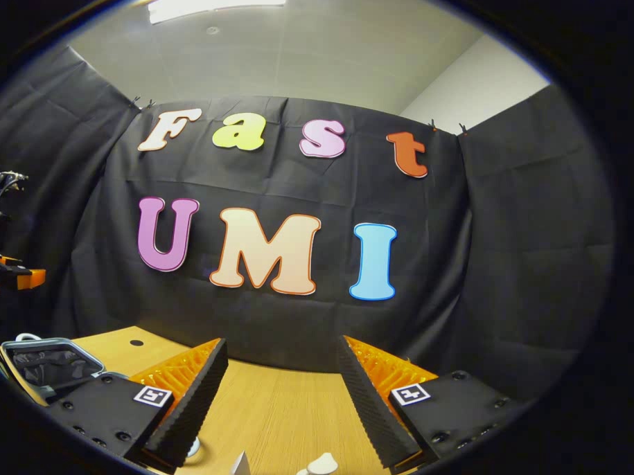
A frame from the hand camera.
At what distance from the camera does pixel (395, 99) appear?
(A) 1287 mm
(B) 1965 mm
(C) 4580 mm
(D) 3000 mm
B
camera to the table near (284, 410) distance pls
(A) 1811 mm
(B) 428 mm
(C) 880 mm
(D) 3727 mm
B
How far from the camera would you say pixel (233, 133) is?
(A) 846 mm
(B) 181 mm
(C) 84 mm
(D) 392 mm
A
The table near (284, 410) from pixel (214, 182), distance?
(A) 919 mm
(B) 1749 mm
A
